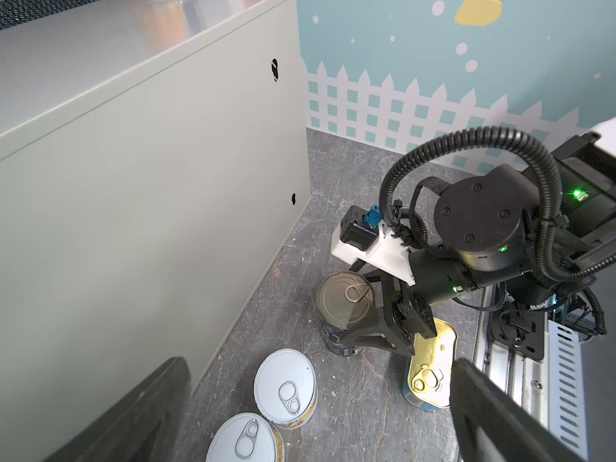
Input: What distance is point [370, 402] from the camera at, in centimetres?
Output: Maybe 35.7 cm.
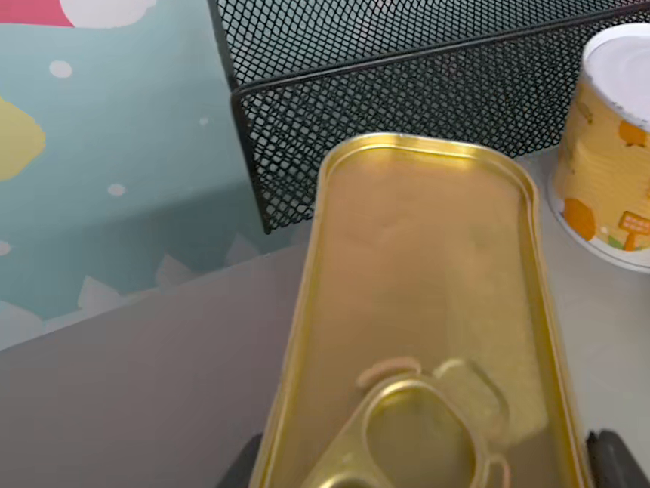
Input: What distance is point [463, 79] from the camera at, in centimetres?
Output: Maybe 20.3 cm.
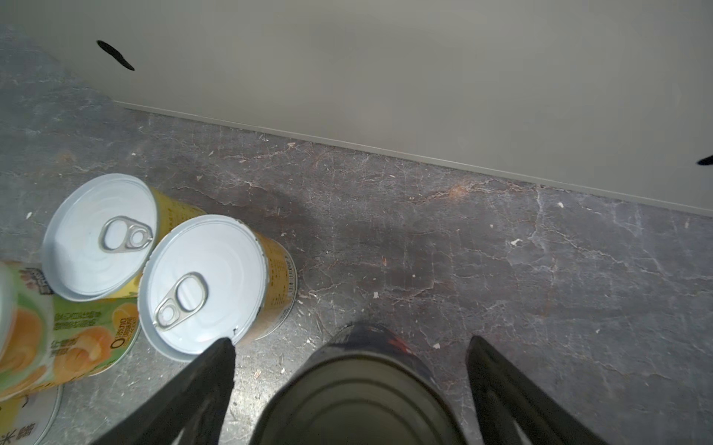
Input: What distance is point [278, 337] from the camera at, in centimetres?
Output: Maybe 18.7 cm.
